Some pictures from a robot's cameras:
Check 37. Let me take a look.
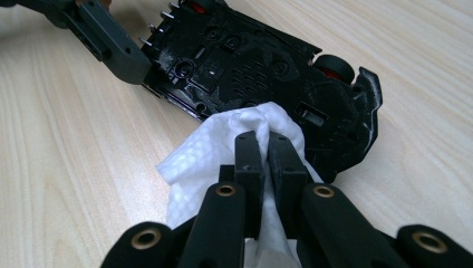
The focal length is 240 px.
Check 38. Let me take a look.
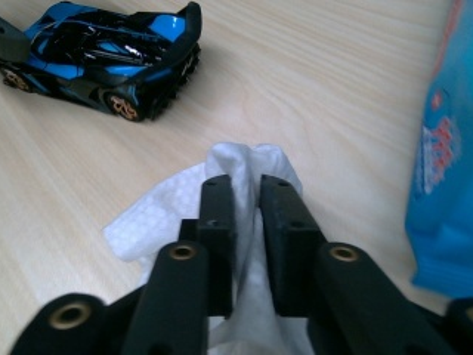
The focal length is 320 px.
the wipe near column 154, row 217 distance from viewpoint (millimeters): 106
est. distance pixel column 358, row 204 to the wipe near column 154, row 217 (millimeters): 87
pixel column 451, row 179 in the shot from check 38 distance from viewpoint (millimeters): 101
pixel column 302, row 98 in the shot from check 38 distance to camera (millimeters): 177
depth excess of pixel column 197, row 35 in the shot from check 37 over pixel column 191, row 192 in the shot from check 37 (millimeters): 47
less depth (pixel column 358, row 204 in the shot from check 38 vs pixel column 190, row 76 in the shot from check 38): pixel column 358, row 204 in the shot from check 38
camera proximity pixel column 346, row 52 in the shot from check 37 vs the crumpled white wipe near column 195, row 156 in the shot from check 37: crumpled white wipe near column 195, row 156 in the shot from check 37
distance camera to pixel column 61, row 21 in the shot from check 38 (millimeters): 190
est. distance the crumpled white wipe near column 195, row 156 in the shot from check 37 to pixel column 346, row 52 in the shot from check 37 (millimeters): 136
